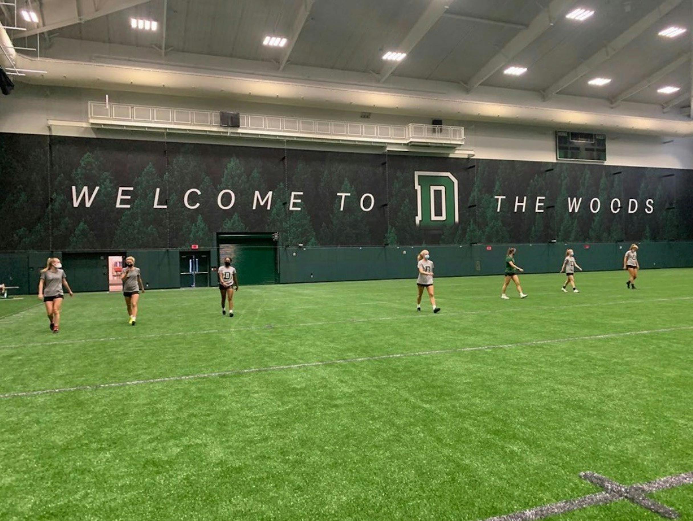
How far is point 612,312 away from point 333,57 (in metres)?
25.5

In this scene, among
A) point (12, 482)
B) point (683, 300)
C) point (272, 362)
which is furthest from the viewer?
point (683, 300)

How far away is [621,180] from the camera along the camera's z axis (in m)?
40.9

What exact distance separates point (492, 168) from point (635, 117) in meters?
13.3

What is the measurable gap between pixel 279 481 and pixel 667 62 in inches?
1689

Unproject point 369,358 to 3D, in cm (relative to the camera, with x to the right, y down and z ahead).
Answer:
(37, 159, 708)

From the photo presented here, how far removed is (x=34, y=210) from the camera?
26.5 meters

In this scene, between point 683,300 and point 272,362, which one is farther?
point 683,300

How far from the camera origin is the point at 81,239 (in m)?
27.4

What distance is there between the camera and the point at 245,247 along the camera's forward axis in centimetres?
3147

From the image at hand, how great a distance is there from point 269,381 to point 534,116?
3588 centimetres

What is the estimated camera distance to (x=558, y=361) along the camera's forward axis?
6.50 meters

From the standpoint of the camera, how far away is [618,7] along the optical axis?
90.5 feet

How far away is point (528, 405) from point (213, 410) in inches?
132

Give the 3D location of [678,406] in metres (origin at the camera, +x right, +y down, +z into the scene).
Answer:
(3.41, 1.50, 4.50)

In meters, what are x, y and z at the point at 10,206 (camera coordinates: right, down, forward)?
(-20.11, -3.25, 26.19)

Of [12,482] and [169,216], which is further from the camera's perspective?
[169,216]

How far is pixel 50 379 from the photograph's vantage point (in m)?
6.26

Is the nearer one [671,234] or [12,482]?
[12,482]

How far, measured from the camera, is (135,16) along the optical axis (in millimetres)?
24969

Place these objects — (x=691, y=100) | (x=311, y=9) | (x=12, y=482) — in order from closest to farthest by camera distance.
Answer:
(x=12, y=482), (x=311, y=9), (x=691, y=100)

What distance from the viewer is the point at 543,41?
3066cm

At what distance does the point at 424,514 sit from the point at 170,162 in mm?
30482
